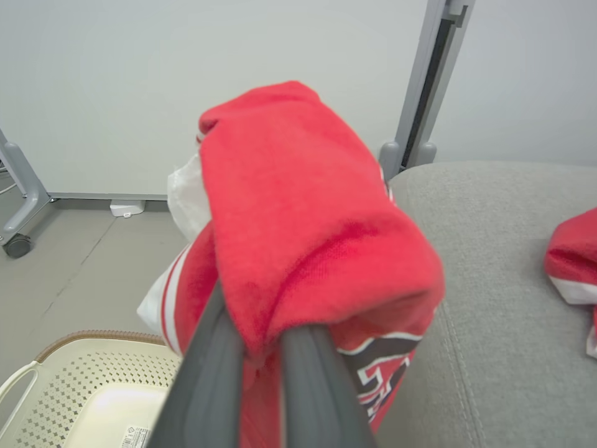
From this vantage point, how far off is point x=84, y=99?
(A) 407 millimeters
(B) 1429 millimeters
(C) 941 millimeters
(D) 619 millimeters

(D) 619 millimeters

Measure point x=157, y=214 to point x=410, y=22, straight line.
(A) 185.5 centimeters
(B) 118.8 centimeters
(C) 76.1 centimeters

(C) 76.1 centimeters

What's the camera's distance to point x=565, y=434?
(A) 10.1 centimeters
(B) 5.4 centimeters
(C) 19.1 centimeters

(C) 19.1 centimeters

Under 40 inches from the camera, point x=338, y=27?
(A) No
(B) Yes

(B) Yes

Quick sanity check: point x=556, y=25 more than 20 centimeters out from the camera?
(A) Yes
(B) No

(A) Yes

